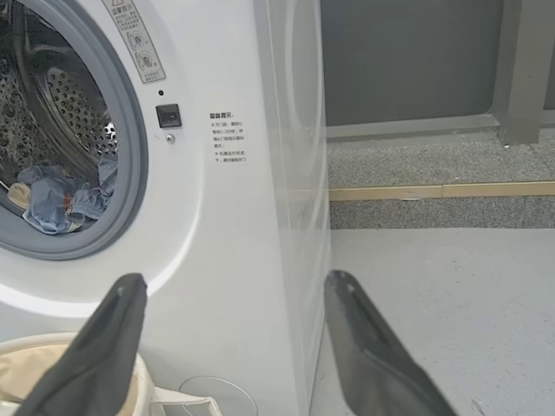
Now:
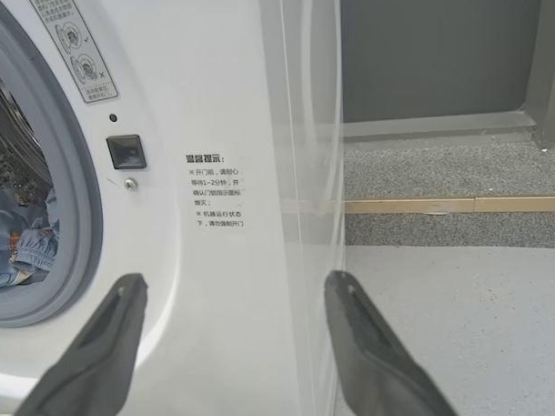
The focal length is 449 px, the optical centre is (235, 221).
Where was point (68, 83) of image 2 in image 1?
[132, 70]
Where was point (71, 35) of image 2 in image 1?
[137, 38]
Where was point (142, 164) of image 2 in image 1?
[178, 123]
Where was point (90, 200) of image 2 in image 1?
[141, 151]
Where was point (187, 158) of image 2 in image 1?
[210, 116]
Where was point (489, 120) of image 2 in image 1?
[459, 122]
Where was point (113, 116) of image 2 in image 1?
[161, 92]
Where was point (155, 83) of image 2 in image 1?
[191, 67]
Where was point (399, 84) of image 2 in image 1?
[381, 90]
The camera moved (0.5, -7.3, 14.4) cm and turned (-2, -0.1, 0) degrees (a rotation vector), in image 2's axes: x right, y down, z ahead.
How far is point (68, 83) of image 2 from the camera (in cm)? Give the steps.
Same point in image 1: (132, 70)
Lens distortion: small
Corrected for the turn = (132, 70) rotated by (2, 0.1, 0) degrees = (132, 52)
Shift in x = 132 - 68 = 64 px
Pixels from centre = 132 - 235 = -103 px
Depth = (focal length * move right - pixels from centre * move ahead) / shift = (449 * 0.5 - (-103) * 14.4) / 64 = (224.5 - (-1483.2)) / 64 = 1707.7 / 64 = 26.7 cm
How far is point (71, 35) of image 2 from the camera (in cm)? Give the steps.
Same point in image 1: (137, 38)
Lens distortion: small
Corrected for the turn = (137, 38) rotated by (2, 0.1, 0) degrees = (136, 20)
Shift in x = 136 - 71 = 65 px
Pixels from centre = 136 - 235 = -99 px
Depth = (focal length * move right - pixels from centre * move ahead) / shift = (449 * 0.5 - (-99) * 14.4) / 65 = (224.5 - (-1425.6)) / 65 = 1650.1 / 65 = 25.4 cm
